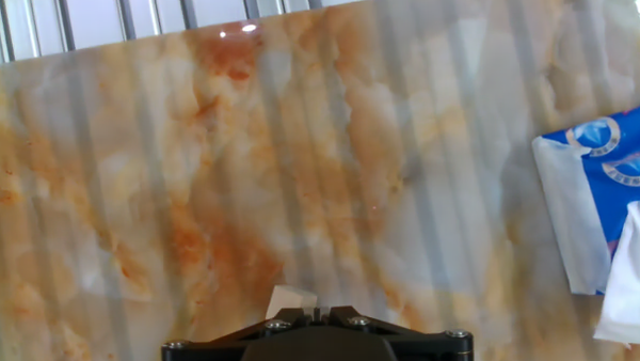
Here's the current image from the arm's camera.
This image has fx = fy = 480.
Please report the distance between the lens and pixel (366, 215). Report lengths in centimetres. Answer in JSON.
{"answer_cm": 30.0}
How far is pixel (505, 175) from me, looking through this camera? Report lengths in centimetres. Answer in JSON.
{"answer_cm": 29.8}
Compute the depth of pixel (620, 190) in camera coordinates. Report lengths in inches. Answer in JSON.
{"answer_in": 9.7}
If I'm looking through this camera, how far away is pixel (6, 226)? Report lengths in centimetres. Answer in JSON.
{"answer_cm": 30.6}
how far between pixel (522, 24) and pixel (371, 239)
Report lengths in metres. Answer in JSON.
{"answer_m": 0.163}
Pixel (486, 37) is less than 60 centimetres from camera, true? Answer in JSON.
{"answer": true}
